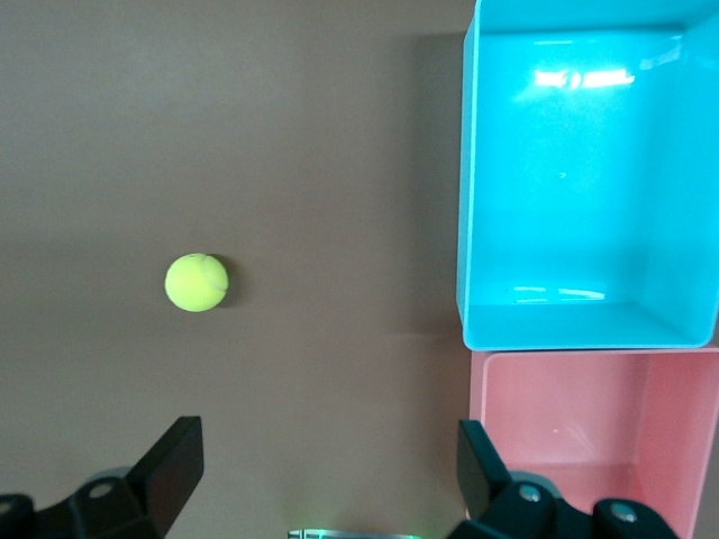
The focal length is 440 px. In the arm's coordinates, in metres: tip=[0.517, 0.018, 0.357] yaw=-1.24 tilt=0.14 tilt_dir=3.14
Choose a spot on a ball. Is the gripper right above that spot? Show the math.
Ball: at (197, 281)
Where the gripper would land: (364, 246)
Gap right in the image ≈ -0.184 m
Gap up in the image ≈ -0.030 m
Image right, in the arm's axes = (cos(yaw), sin(yaw)) = (cos(-1.24), sin(-1.24)) = (0.325, -0.946)
Image up, in the arm's axes = (-sin(yaw), cos(yaw)) = (0.946, 0.325)
Move = gap right · image right + gap up · image up = -0.184 · (0.325, -0.946) + (-0.030) · (0.946, 0.325) = (-0.088, 0.164) m
New position = tip + move = (0.517, 0.018) + (-0.088, 0.164) = (0.429, 0.182) m
Length of the move = √((-0.088)² + 0.164²) = 0.186 m
Lined up (within 0.02 m)? 0.186 ≥ 0.02, so no
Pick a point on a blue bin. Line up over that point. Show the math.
Blue bin: at (467, 167)
Where the gripper would land: (364, 246)
Gap right in the image ≈ 0.100 m
Gap up in the image ≈ 0.091 m
Image right, in the arm's axes = (cos(yaw), sin(yaw)) = (cos(-1.24), sin(-1.24)) = (0.325, -0.946)
Image up, in the arm's axes = (-sin(yaw), cos(yaw)) = (0.946, 0.325)
Move = gap right · image right + gap up · image up = 0.100 · (0.325, -0.946) + 0.091 · (0.946, 0.325) = (0.119, -0.065) m
New position = tip + move = (0.517, 0.018) + (0.119, -0.065) = (0.636, -0.047) m
Length of the move = √(0.119² + (-0.065)²) = 0.136 m
Lined up to begin with (within 0.02 m)? 0.136 ≥ 0.02, so no
